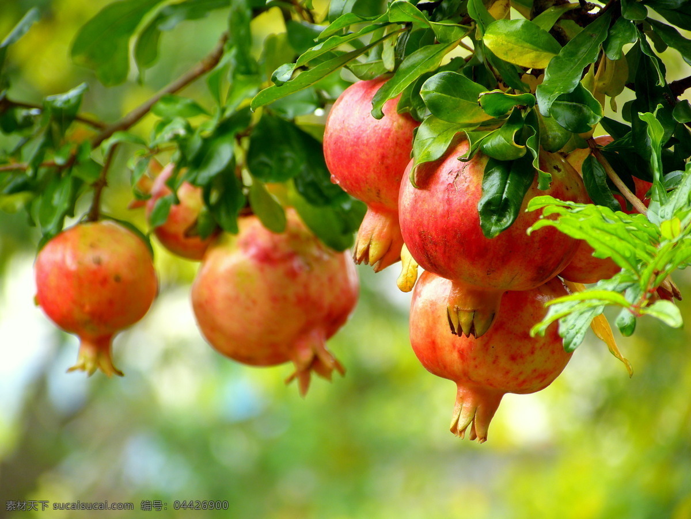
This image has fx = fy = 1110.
Operator: I'm wondering whether the ripe pomegranate located at x=466, y=243 is less wide than 0.2 m. (yes/no)
Robot: Yes
Operator: So how far is the ripe pomegranate located at x=466, y=243 from the green leaf located at x=310, y=76?
Robot: 0.103 m
Operator: Find the distance between the green leaf located at x=310, y=76 and the camera.
Robot: 0.479 m
Operator: Guess how far the ripe pomegranate located at x=466, y=243 is from the lens.
Robot: 0.445 m
